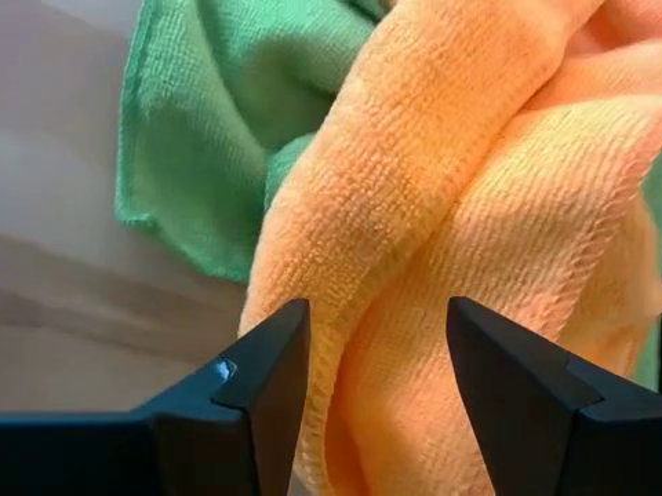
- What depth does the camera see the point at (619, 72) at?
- 14.4 cm
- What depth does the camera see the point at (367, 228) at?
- 11.5 cm
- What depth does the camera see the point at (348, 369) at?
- 12.8 cm
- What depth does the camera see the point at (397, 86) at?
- 12.0 cm
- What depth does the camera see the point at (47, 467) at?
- 3.4 cm
